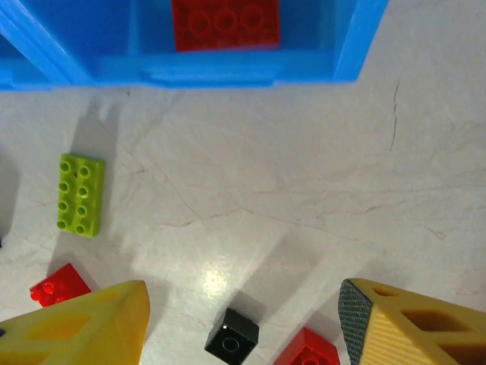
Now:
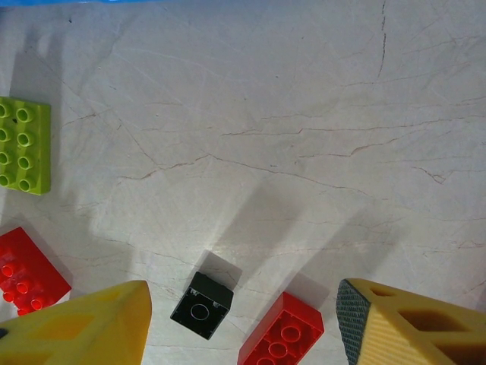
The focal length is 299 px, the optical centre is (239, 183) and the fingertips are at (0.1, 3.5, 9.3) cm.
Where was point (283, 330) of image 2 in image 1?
[303, 362]
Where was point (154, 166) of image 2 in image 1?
[194, 215]
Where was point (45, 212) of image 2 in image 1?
[94, 251]
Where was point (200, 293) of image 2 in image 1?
[231, 327]
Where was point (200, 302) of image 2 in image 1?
[231, 336]
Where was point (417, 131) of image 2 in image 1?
[422, 196]
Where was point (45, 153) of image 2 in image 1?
[98, 202]
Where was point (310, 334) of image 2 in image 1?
out of view
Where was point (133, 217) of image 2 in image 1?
[172, 258]
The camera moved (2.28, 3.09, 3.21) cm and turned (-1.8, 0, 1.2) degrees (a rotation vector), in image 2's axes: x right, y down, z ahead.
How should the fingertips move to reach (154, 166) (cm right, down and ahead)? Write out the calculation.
Match in image 1: (194, 215)
Lens distortion: small
Corrected for the turn = (194, 215) rotated by (1.8, 0, -1.2) degrees = (195, 206)
Shift in x = 195 - 154 = 41 px
Pixels from centre = 195 - 239 = -44 px
Depth = (focal length * move right - pixels from centre * move ahead) / shift = (299 * 2.28 - (-44) * 3.21) / 41 = (681.72 - (-141.24)) / 41 = 822.96 / 41 = 20.1 cm
Right of the camera = (x - centre x) * depth / focal length = (154 - 239) * 20.1 / 299 = -5.7 cm
Down from the camera = (y - centre y) * depth / focal length = (166 - 183) * 20.1 / 299 = -1.1 cm
From the fingertips = (right, down, depth) - fingertips = (-5.7, -1.1, 20.1) - (0.1, 3.5, 9.3) = (-5.8, -4.6, 10.8) cm
Is that point where the fingertips would close? no
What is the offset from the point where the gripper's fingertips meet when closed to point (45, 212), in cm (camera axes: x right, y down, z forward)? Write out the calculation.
Match in image 1: (94, 251)
Lens distortion: small
Corrected for the turn = (94, 251) rotated by (1.8, 0, -1.2) degrees = (96, 244)
Shift in x = 96 - 45 = 51 px
Pixels from centre = 96 - 239 = -143 px
Depth = (focal length * move right - pixels from centre * move ahead) / shift = (299 * 2.28 - (-143) * 3.21) / 51 = (681.72 - (-459.03)) / 51 = 1140.75 / 51 = 22.4 cm
Right of the camera ~ -14.7 cm
Down from the camera ~ 2.2 cm
From the fingertips = (right, down, depth) - fingertips = (-14.7, 2.2, 22.4) - (0.1, 3.5, 9.3) = (-14.8, -1.3, 13.1) cm
Is that point where the fingertips would close? no
